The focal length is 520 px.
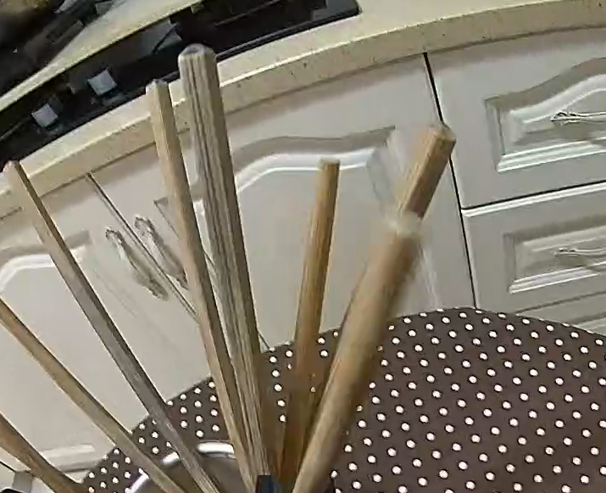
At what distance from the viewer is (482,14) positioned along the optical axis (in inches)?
18.37

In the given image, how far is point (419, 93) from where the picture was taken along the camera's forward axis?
1.770ft

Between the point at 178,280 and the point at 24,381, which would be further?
the point at 24,381

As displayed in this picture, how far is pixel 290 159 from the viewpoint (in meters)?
0.60

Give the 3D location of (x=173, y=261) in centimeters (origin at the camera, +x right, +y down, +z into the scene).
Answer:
(-17.5, 1.7, 69.5)

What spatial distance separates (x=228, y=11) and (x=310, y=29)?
18.7 centimetres

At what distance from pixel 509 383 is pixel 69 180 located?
20.96 inches

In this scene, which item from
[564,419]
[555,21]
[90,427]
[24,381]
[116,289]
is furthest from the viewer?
[90,427]

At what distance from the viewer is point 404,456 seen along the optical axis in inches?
10.49

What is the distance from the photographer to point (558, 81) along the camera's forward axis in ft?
1.70

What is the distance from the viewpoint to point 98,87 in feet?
2.06

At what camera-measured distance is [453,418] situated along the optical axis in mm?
274

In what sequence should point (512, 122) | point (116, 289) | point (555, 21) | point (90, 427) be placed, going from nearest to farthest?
1. point (555, 21)
2. point (512, 122)
3. point (116, 289)
4. point (90, 427)

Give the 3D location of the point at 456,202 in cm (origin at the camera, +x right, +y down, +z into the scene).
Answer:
(19.1, -6.0, 63.8)

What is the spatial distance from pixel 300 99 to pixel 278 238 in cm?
19.7

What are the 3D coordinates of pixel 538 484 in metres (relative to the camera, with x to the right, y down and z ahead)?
(0.123, 0.116, 0.228)

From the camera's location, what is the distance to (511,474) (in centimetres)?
23.8

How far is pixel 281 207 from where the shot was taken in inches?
25.24

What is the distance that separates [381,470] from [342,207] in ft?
1.36

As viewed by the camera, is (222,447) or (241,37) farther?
(241,37)

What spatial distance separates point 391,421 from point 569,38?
450 mm

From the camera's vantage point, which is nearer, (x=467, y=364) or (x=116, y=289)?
(x=467, y=364)

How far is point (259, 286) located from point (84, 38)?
0.45m
